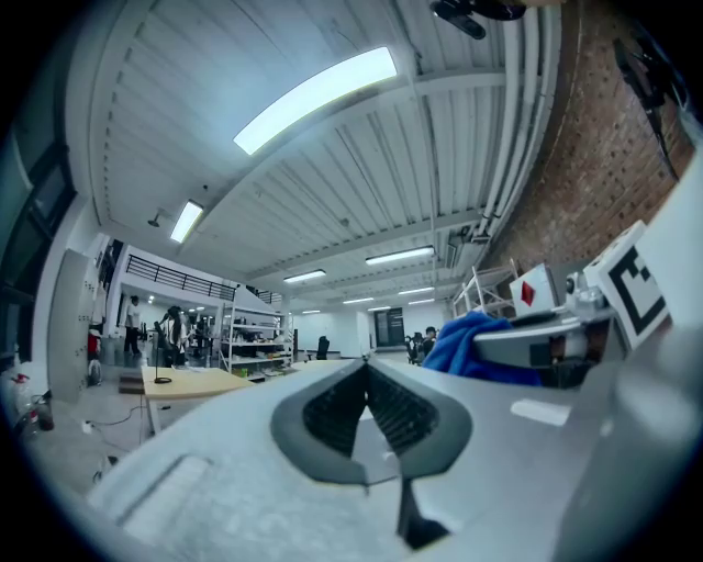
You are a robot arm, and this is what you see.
<question>Guess how far the point at x=397, y=133 is from the lens.
A. 0.6 m B. 1.2 m</question>
<answer>B</answer>
<question>Report the depth value at the point at x=482, y=255.
A. 1.6 m B. 2.7 m C. 0.9 m</question>
<answer>B</answer>
<question>Give me the range from the camera to the point at x=247, y=244.
A. 2.7 m B. 4.7 m</question>
<answer>A</answer>
<question>Need the farther of the point at x=390, y=211 and the cloth located at x=468, y=343 from the camera.
A. the point at x=390, y=211 B. the cloth located at x=468, y=343</question>
<answer>A</answer>
<question>Which is closer to where the photo was taken from, the point at x=279, y=157 or the point at x=307, y=169?
A. the point at x=307, y=169 B. the point at x=279, y=157</question>
<answer>B</answer>
